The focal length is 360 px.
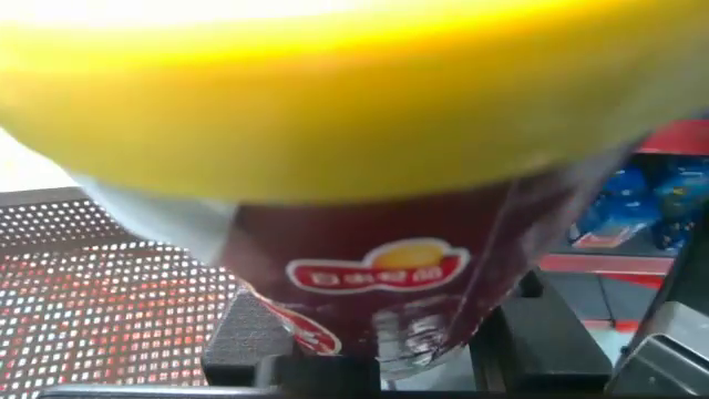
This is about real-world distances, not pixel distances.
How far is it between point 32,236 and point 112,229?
0.250ft

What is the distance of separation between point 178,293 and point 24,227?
0.176 meters

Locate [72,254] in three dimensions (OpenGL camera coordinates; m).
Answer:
(-0.325, -0.058, -0.415)

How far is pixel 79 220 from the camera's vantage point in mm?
395

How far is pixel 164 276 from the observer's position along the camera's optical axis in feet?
1.340

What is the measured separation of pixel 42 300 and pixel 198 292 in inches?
6.46

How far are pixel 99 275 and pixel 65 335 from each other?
0.216 feet

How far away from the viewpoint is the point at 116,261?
16.28 inches

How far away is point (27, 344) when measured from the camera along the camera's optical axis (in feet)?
1.203

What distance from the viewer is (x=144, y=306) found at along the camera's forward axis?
0.392m

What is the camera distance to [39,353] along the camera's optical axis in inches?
14.32

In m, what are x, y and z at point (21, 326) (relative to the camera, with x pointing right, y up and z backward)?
(-0.346, -0.127, -0.374)

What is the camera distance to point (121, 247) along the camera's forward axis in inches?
16.62

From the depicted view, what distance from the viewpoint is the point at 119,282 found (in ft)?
1.318
